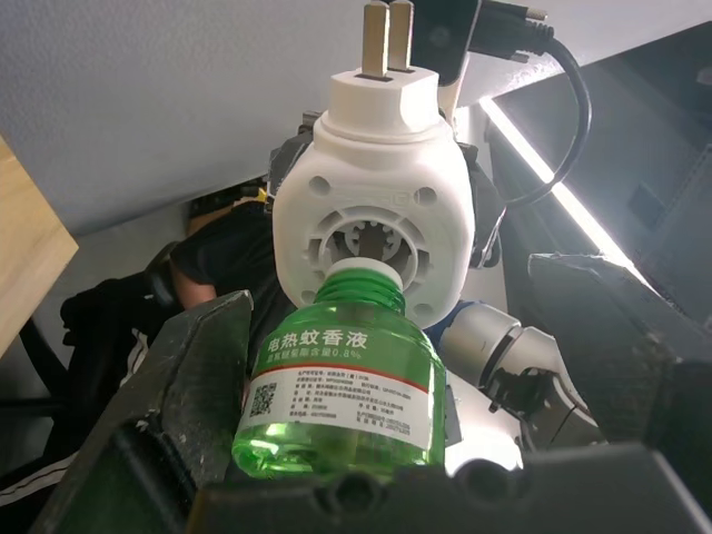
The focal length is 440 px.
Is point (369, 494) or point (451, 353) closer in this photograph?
point (369, 494)

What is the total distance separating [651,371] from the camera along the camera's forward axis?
7.0 centimetres

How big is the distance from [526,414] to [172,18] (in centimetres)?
56.7

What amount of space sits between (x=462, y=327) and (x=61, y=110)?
594 millimetres

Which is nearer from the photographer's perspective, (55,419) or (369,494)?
(369,494)

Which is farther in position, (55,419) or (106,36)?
(55,419)

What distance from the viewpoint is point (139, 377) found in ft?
0.231

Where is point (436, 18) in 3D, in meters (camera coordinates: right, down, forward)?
(0.032, -0.097, 0.169)

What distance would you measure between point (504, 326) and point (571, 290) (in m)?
0.265

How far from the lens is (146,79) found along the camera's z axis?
57.8cm

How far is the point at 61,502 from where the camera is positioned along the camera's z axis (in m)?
0.061

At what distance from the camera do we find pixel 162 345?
0.077 m

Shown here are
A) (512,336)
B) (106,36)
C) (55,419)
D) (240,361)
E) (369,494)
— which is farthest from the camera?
(55,419)

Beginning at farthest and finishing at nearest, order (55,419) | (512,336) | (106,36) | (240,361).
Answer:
1. (55,419)
2. (106,36)
3. (512,336)
4. (240,361)

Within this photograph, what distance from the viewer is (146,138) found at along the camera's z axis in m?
0.675

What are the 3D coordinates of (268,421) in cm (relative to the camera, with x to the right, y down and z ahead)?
(-1.4, 2.5, 7.1)

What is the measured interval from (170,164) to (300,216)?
2.368 feet

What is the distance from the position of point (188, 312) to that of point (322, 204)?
0.125 feet

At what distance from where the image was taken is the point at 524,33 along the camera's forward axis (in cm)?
18.8

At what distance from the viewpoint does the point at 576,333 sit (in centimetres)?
8.8

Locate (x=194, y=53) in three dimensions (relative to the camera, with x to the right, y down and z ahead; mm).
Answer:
(-209, -279, 566)

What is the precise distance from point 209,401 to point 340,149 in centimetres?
5.8

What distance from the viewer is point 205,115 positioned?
66.0 cm
